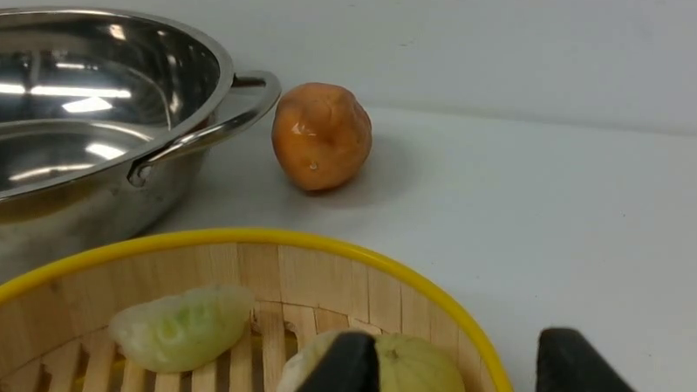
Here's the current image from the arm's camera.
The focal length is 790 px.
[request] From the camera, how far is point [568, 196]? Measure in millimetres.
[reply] 496 millimetres
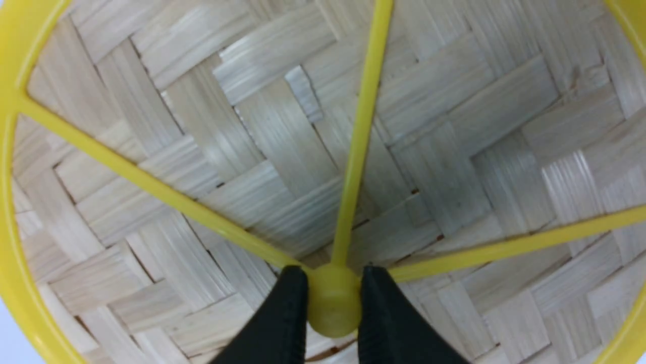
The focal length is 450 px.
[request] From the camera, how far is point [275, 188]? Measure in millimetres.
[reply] 120 millimetres
